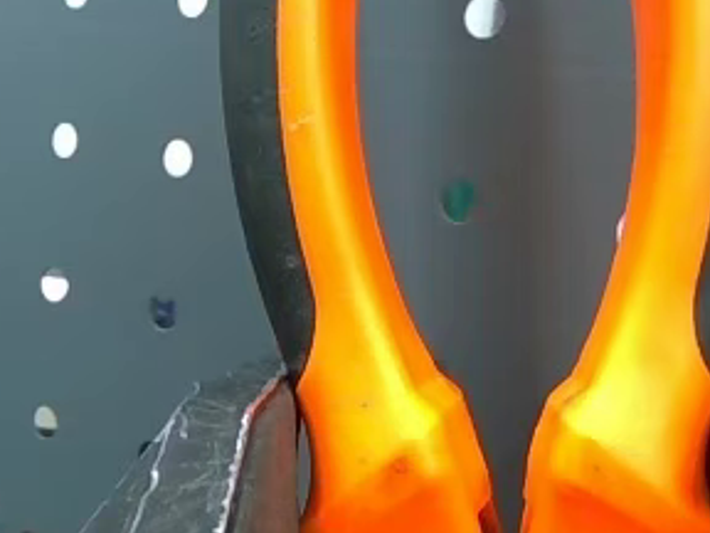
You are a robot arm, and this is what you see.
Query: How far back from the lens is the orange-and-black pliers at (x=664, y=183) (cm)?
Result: around 8.1 centimetres
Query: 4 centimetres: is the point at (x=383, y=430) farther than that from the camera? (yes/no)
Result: yes
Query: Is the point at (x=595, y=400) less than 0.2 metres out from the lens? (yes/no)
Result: yes
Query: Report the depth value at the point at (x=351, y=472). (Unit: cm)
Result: around 8.5 centimetres
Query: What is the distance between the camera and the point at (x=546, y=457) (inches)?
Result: around 3.3 inches
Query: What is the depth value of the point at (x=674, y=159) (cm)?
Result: around 8.0 centimetres
